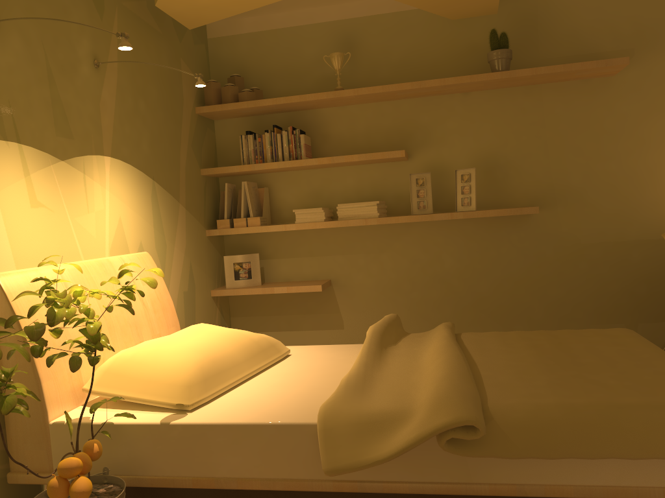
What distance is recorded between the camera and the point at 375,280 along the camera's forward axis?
389cm

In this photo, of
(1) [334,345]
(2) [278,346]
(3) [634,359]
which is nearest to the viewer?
(3) [634,359]

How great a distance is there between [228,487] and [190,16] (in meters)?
2.47

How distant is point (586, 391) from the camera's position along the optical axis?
5.66ft

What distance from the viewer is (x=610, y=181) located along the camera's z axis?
3.56 metres

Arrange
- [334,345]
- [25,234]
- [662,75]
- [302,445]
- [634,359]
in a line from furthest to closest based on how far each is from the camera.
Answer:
[662,75], [334,345], [25,234], [634,359], [302,445]

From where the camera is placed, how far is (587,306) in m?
3.63

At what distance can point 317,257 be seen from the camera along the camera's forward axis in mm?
3955

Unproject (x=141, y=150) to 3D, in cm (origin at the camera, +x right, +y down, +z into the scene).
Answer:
(-101, -52, 304)

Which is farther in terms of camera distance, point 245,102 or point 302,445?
point 245,102

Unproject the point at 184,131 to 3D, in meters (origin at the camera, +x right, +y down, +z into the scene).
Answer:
(-0.91, -0.73, 3.56)

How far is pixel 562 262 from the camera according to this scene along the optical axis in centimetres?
364

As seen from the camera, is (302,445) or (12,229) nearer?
(302,445)

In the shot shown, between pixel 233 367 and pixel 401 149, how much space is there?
210 centimetres

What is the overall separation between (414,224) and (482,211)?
526 mm

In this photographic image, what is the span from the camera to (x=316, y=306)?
13.1 ft

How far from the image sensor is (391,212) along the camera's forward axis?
3.83 m

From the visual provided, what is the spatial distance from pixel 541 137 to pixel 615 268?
0.93 m

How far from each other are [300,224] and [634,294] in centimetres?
213

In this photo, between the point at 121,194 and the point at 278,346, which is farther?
the point at 121,194

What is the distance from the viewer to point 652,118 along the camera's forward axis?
3.49 m

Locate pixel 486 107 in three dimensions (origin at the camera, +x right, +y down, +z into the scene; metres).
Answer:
(0.98, -0.90, 3.67)

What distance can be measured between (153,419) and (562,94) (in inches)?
120
